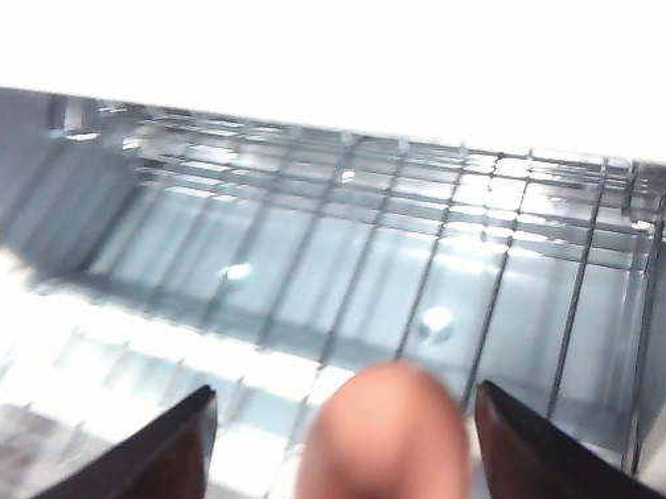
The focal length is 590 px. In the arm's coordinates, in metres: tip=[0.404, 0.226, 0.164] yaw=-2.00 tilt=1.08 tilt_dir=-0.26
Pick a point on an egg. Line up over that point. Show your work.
Egg: at (382, 481)
Where the gripper would land: (368, 432)
Error right in the image ≈ 0.003 m
Error up in the image ≈ -0.011 m
Image right, in the arm's axes = (cos(yaw), sin(yaw)) = (cos(-2.00), sin(-2.00)) = (-0.416, -0.909)
Image up, in the arm's axes = (-sin(yaw), cos(yaw)) = (0.909, -0.416)
Move = error right × image right + error up × image up = 0.003 × (-0.416, -0.909) + (-0.011) × (0.909, -0.416) = (-0.011, 0.002) m
Target = tip + move = (0.404, 0.226) + (-0.011, 0.002) = (0.393, 0.228) m
Length of the move = √((-0.011)² + 0.002²) = 0.011 m
Lined up before the move (within 0.02 m)? 0.011 < 0.02, so yes
